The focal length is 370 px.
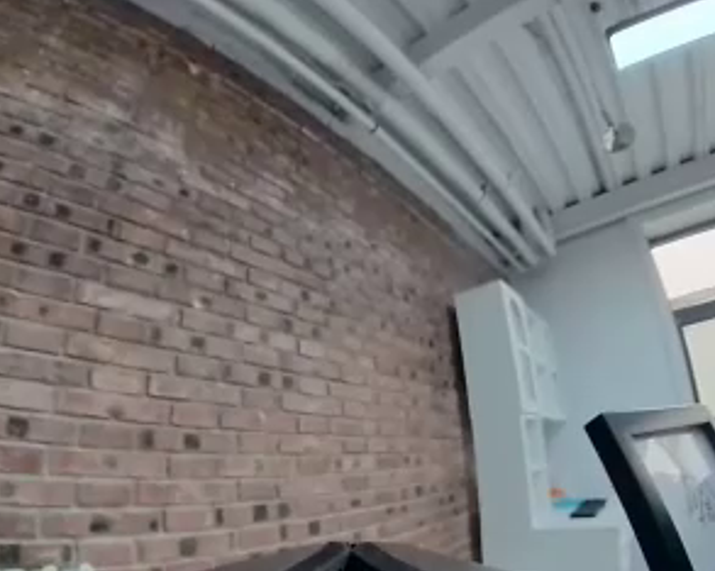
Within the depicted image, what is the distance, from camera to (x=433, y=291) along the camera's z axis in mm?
1831

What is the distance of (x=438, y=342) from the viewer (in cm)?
170.3

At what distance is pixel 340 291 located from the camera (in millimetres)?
1296

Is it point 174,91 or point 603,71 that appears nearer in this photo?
point 174,91

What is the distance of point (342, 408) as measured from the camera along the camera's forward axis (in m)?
1.099

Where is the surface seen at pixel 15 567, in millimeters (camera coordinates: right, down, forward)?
(-593, 450, 366)

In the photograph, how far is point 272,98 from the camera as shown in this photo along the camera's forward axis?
1.409m

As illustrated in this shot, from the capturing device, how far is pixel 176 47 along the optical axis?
1126mm

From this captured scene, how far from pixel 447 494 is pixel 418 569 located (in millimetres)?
1550

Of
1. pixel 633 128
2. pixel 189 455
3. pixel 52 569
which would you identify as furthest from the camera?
pixel 633 128

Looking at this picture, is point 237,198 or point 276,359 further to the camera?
point 237,198

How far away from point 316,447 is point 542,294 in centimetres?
231.3

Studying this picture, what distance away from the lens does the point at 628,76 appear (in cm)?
170.3

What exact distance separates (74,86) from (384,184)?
1338mm

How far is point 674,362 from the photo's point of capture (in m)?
1.937

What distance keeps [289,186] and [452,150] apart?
3.356ft

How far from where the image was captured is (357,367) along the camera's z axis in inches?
47.96

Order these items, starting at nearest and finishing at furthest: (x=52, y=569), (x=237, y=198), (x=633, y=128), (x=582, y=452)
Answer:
(x=52, y=569) < (x=237, y=198) < (x=633, y=128) < (x=582, y=452)

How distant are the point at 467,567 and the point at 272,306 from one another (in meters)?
1.001

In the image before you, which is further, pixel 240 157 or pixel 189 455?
pixel 240 157

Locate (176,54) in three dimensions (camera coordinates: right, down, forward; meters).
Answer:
(-0.582, -0.798, 1.115)

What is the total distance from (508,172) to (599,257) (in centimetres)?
92.2

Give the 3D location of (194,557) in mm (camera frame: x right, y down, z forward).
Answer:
(-350, 565, 603)
